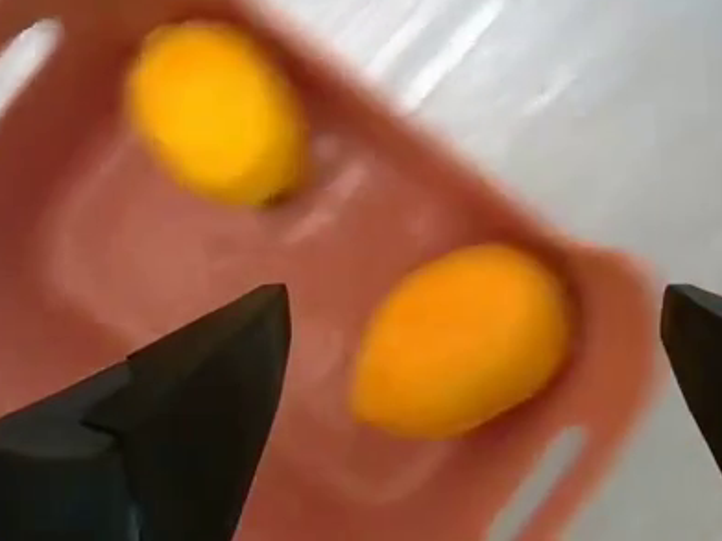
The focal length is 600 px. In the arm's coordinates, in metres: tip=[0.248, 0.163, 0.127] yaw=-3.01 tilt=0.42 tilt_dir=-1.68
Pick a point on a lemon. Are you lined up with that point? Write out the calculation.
Lemon: at (462, 351)
Where the gripper would land: (430, 294)
Gap right in the picture: about 0.009 m
Gap up in the picture: about -0.017 m
Picture right, in the arm's axes = (cos(yaw), sin(yaw)) = (cos(-3.01), sin(-3.01)) = (-0.991, -0.131)
Picture up, in the arm's axes = (-sin(yaw), cos(yaw)) = (0.131, -0.991)
Move = gap right * picture right + gap up * picture up = 0.009 * (-0.991, -0.131) + (-0.017) * (0.131, -0.991) = (-0.011, 0.016) m
New position = tip + move = (0.248, 0.163) + (-0.011, 0.016) = (0.237, 0.179) m
Length of the move = sqrt((-0.011)^2 + 0.016^2) = 0.019 m
Lined up (within 0.02 m)? 0.019 < 0.02, so yes
